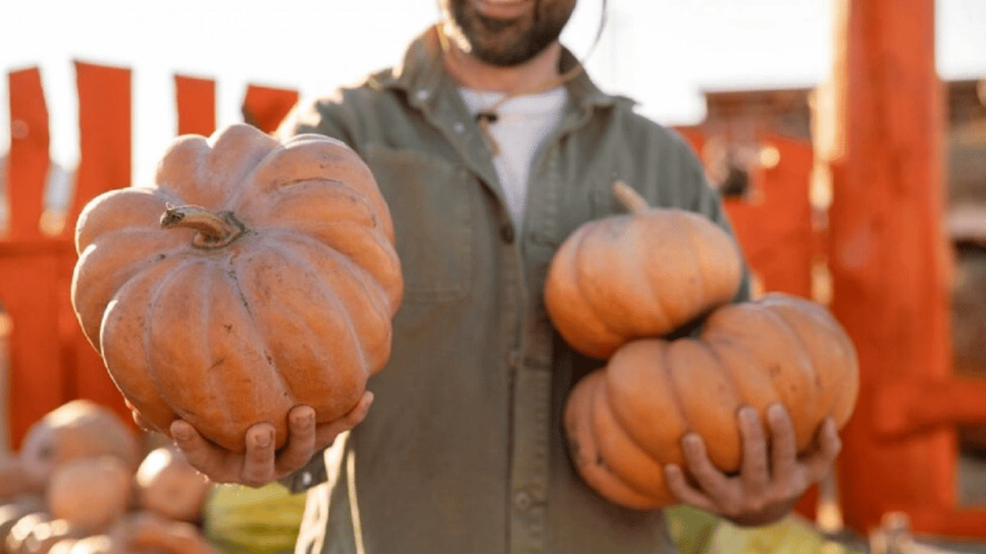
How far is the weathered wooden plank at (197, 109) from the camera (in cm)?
460.5
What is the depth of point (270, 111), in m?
4.746
